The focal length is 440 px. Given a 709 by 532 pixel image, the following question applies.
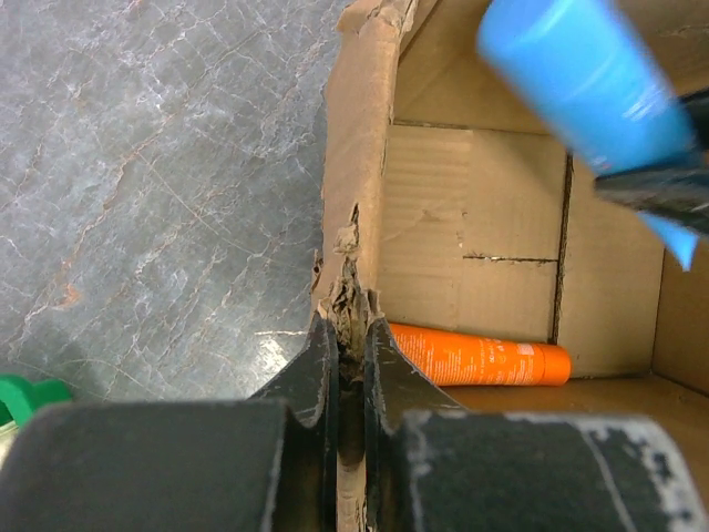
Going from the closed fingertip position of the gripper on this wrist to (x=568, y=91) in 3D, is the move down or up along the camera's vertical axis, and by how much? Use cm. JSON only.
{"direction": "up", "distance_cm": 6.7}

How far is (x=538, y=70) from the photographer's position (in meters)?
0.115

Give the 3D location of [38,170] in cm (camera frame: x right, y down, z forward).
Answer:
(-23.1, -6.9, 30.7)

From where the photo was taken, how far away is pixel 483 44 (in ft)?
0.405

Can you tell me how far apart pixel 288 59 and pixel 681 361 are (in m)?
0.364

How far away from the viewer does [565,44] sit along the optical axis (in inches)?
4.28

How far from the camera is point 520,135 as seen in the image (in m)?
0.309

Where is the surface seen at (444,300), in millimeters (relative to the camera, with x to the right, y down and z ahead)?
(60, 24, 312)

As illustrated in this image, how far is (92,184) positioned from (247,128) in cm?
11.8

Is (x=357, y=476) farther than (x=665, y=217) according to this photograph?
No

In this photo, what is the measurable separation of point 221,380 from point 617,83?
11.67 inches

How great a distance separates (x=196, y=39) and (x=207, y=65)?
2.1cm

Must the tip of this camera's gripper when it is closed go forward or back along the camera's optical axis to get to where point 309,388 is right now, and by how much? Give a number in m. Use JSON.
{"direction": "back", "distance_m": 0.064}

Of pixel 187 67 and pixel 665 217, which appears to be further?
pixel 187 67

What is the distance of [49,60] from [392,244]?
0.279 meters

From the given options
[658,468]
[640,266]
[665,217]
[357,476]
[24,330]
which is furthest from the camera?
[640,266]

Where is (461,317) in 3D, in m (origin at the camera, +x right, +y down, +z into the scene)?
(0.072, 0.036, 0.314)

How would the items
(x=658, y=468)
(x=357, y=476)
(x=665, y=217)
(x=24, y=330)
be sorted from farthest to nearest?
1. (x=24, y=330)
2. (x=665, y=217)
3. (x=357, y=476)
4. (x=658, y=468)

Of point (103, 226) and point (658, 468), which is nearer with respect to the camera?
point (658, 468)

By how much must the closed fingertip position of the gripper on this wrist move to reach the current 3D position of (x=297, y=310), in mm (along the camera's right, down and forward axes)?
(-45, 13, 174)

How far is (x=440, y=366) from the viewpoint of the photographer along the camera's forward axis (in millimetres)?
285

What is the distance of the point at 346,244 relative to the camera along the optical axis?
12.1 cm

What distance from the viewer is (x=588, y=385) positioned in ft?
1.047

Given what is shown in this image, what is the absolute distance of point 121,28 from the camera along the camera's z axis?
0.313 m

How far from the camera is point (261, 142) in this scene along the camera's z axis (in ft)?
1.055

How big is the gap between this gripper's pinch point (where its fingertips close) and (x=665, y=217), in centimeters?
11.6

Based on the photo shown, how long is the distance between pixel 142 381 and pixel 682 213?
1.085 feet
